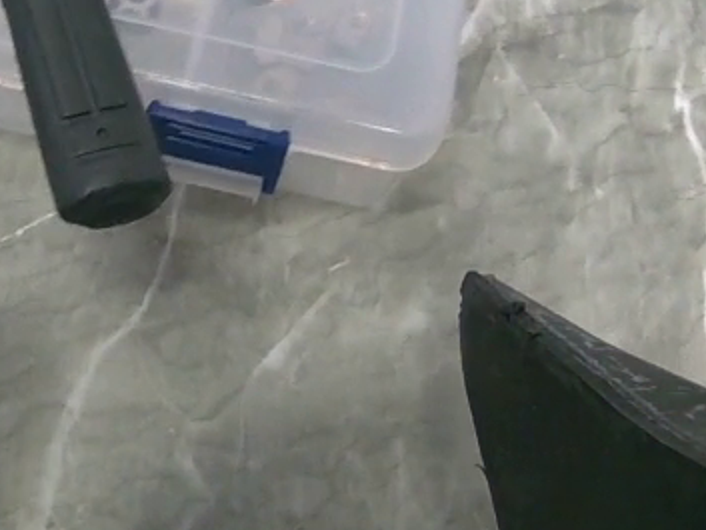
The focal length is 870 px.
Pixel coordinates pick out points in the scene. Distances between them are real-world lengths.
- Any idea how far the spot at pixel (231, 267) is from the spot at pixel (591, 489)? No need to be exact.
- 4 inches
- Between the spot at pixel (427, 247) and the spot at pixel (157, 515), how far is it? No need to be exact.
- 3 inches
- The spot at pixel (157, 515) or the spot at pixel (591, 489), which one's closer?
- the spot at pixel (591, 489)
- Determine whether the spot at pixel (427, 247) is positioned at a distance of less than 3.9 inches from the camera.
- no
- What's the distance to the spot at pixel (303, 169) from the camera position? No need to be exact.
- 7 inches
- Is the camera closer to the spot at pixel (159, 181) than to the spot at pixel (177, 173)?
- yes
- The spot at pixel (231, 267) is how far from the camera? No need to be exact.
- 7 inches
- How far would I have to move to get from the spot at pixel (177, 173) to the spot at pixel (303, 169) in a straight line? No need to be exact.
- 1 inch
